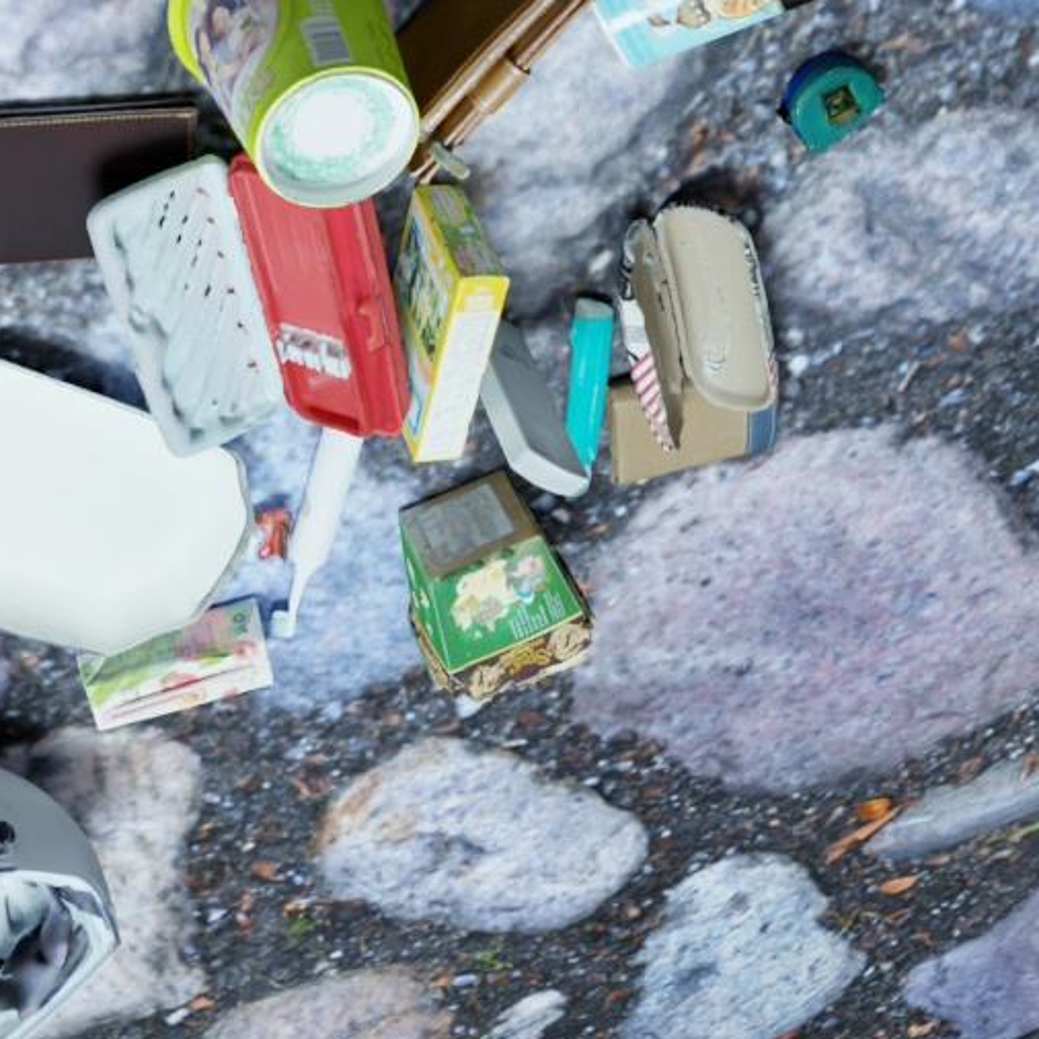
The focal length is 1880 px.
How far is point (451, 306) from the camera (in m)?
1.065
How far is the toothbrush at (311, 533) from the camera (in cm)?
121.2
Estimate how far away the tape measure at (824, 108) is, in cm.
110.1
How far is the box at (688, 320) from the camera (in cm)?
114.9
